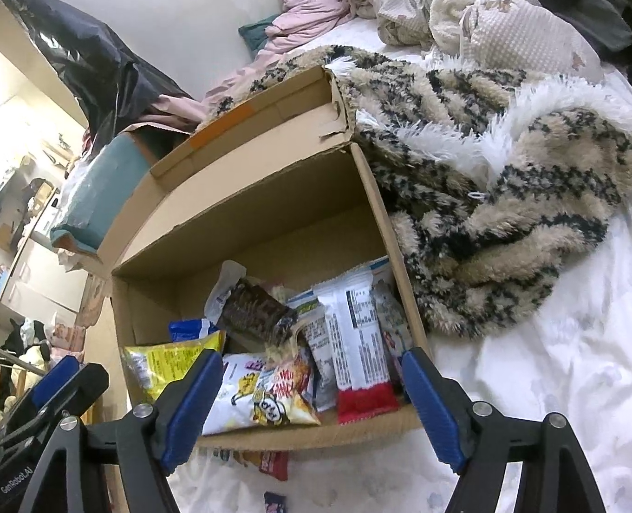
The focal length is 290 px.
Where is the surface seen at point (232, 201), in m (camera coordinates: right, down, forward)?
(-0.062, -0.042, 0.208)

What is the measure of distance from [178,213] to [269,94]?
184mm

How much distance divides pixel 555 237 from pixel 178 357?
0.339 m

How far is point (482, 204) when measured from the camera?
184 mm

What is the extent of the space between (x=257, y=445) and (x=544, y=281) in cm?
25.0

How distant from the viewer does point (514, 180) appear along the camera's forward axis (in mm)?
167

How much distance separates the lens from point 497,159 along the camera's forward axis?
0.186 meters

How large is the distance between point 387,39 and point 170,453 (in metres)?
0.849

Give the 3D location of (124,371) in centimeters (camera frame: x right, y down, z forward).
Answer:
(-19.9, 11.5, 23.0)

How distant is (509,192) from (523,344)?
0.123m

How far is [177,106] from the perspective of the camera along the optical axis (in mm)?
748

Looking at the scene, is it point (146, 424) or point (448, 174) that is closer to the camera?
point (146, 424)

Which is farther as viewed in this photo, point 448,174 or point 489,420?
point 448,174

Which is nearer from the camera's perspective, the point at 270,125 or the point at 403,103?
the point at 403,103

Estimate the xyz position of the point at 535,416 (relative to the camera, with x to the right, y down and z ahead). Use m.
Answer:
(0.172, 0.120, 0.147)

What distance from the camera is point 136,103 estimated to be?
26.90 inches

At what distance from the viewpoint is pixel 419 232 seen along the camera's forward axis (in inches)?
9.47

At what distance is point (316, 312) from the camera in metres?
0.232

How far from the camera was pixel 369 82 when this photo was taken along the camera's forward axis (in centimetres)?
29.1

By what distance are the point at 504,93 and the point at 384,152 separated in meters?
0.150

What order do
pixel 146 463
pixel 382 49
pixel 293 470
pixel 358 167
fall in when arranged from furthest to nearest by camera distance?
pixel 382 49 > pixel 293 470 > pixel 358 167 > pixel 146 463

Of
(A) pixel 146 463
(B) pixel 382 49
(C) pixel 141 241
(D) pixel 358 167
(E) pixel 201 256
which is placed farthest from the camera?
(B) pixel 382 49

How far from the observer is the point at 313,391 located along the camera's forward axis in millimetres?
221
